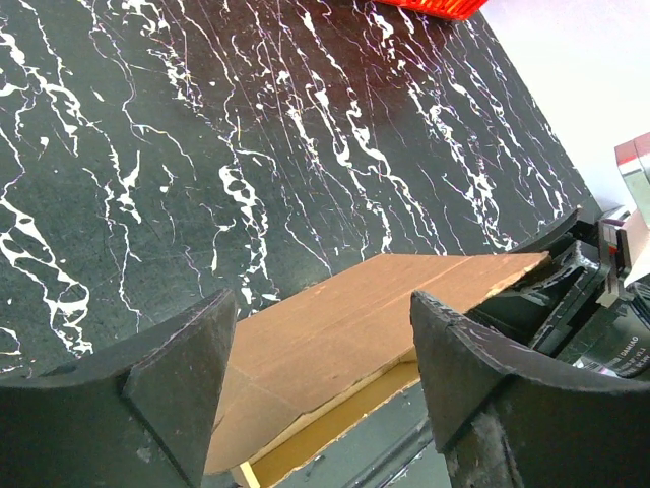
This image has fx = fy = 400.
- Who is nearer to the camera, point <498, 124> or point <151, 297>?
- The closer one is point <151, 297>.
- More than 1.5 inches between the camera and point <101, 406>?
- yes
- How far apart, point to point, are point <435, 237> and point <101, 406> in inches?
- It's about 16.6 inches.
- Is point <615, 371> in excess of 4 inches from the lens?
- yes
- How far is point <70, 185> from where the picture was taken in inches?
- 11.6 inches or so.
